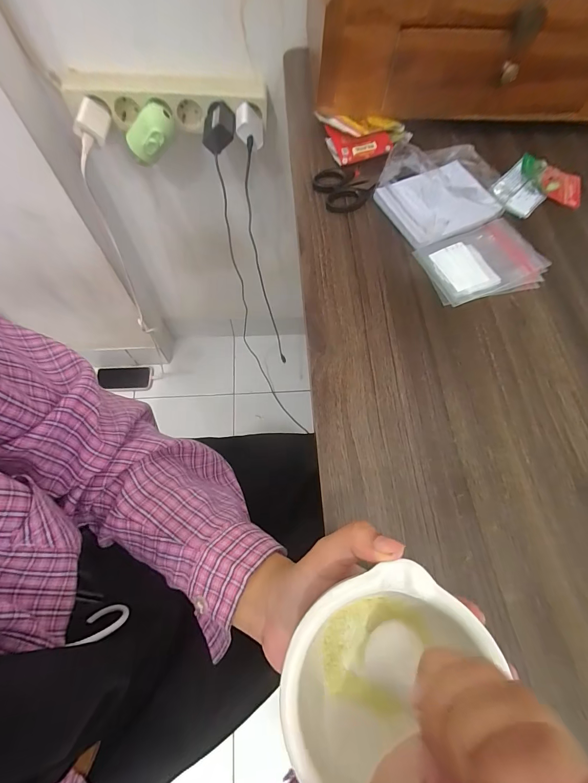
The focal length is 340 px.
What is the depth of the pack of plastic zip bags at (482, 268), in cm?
33.5
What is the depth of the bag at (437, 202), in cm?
35.1
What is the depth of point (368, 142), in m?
0.372
